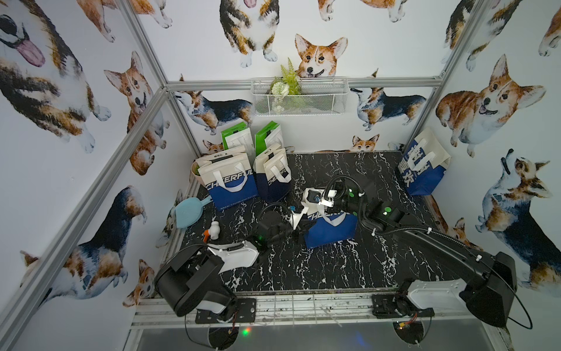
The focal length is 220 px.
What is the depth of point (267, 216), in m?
0.678
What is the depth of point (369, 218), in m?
0.550
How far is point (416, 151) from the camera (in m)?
1.020
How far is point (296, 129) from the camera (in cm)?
117.5
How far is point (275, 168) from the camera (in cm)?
85.5
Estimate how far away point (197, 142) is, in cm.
119.9
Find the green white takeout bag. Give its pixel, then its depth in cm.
(238, 136), 96.6 cm
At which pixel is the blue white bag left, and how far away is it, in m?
(228, 176), 0.904 m
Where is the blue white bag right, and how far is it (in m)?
(421, 160), 0.967 m
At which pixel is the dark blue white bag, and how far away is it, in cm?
(273, 178), 90.1 cm
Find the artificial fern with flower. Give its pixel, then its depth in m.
(280, 89), 0.844 m
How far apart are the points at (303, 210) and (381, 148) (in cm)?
77.5
